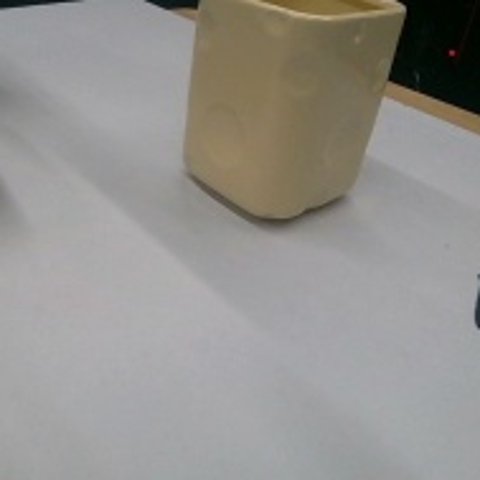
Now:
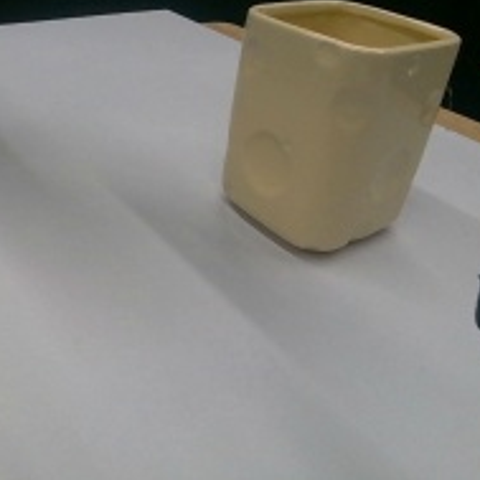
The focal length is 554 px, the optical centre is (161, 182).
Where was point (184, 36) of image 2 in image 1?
[147, 21]
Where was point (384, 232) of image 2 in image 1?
[340, 200]
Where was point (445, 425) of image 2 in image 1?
[394, 376]
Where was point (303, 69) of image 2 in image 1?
[254, 39]
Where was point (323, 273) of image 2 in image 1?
[281, 240]
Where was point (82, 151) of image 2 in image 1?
[45, 132]
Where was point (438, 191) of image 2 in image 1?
[394, 162]
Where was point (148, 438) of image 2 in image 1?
[106, 398]
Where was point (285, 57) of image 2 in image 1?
[237, 28]
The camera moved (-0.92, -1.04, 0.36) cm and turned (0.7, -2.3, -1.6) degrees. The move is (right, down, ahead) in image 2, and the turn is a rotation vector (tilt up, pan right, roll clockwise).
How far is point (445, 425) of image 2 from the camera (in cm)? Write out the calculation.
In image 1: (394, 376)
Lens distortion: small
Corrected for the turn = (394, 376) rotated by (-0.7, 2.3, 1.6) degrees = (416, 394)
Disparity in y = 394 - 425 = -31 px
Pixels from centre = 394 - 182 = 212 px
Depth = (focal length * move down - pixels from centre * move ahead) / disparity = (554 * (-1.04) - 212 * 0.36) / (-31) = (-576.16 - 76.32) / (-31) = -652.48 / (-31) = 21.0 cm
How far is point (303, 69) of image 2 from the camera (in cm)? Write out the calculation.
In image 1: (254, 39)
Lens distortion: small
Corrected for the turn = (254, 39) rotated by (-0.7, 2.3, 1.6) degrees = (281, 48)
Disparity in x = 281 - 303 = -22 px
Pixels from centre = 281 - 161 = 120 px
Depth = (focal length * move right - pixels from centre * move ahead) / disparity = (554 * (-0.92) - 120 * 0.36) / (-22) = (-509.68 - 43.2) / (-22) = -552.88 / (-22) = 25.1 cm
